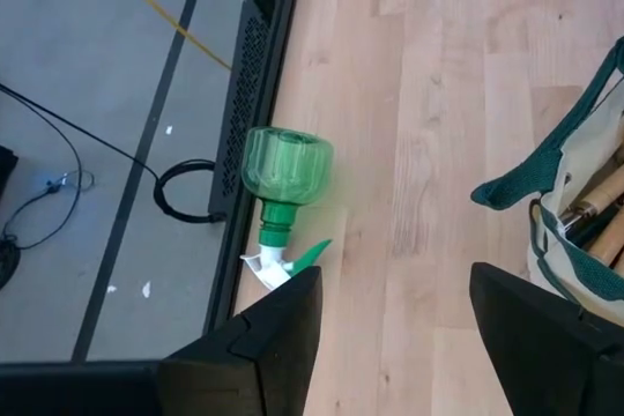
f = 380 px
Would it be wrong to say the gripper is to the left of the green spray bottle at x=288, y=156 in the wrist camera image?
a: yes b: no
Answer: a
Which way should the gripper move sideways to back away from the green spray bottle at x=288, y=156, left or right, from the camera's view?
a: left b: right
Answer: b
